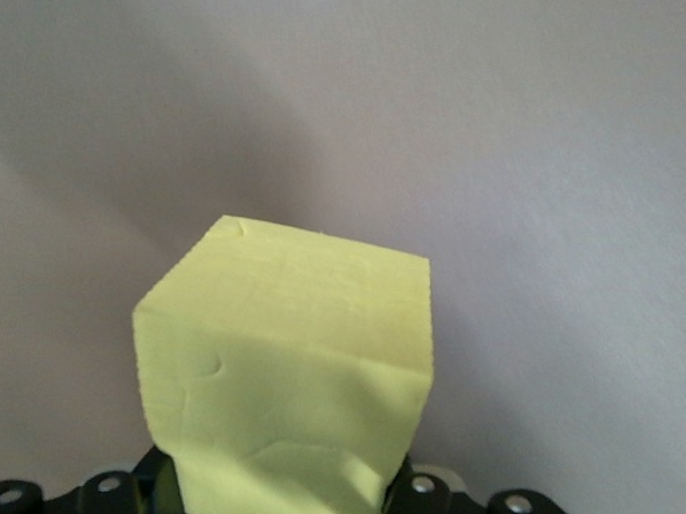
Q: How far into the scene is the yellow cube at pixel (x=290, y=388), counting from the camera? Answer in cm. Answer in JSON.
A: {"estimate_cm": 10.6}
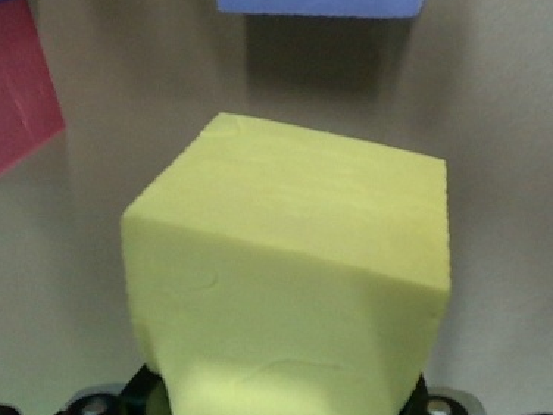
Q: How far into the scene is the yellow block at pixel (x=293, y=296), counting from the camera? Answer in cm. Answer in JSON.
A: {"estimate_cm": 10.7}
